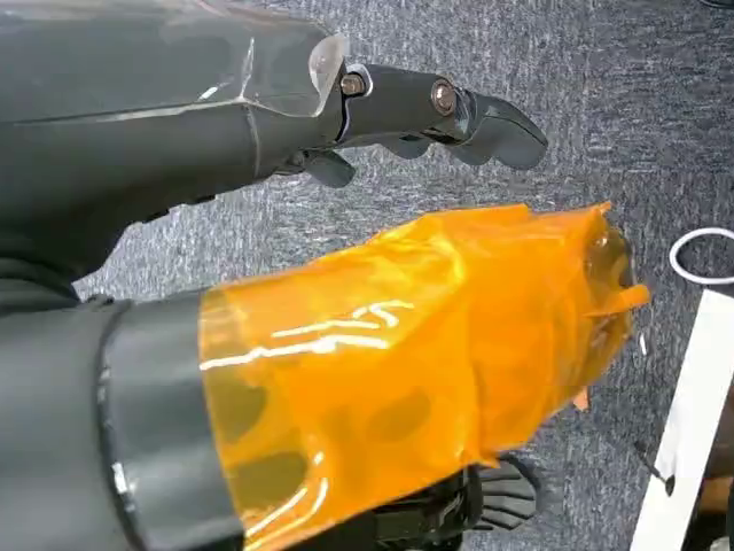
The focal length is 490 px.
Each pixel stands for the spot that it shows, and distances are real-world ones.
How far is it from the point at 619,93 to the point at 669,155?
101 mm

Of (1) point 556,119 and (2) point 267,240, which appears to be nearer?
(1) point 556,119

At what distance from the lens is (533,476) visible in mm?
649

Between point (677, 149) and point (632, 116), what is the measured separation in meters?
0.069

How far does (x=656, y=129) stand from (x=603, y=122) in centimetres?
6.3

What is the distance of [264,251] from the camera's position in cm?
86.7

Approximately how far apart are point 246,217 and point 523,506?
25.10 inches

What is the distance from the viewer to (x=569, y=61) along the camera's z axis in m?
0.621

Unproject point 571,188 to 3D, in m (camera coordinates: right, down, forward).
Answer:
(0.268, -0.114, 0.620)

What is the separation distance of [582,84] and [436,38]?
22.6 centimetres

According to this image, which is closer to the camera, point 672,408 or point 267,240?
point 672,408

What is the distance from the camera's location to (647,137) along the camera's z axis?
22.60 inches

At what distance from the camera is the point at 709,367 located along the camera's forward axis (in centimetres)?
46.2

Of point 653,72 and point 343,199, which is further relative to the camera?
point 343,199

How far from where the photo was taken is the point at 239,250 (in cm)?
89.0

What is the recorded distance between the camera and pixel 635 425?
0.586 metres

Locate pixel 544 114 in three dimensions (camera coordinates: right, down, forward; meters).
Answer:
(0.238, -0.216, 0.638)

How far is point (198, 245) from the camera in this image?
93.5 cm

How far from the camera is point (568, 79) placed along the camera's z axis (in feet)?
2.041

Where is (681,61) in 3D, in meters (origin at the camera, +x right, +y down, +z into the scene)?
(0.381, -0.260, 0.555)

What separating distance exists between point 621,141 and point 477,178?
0.191 metres
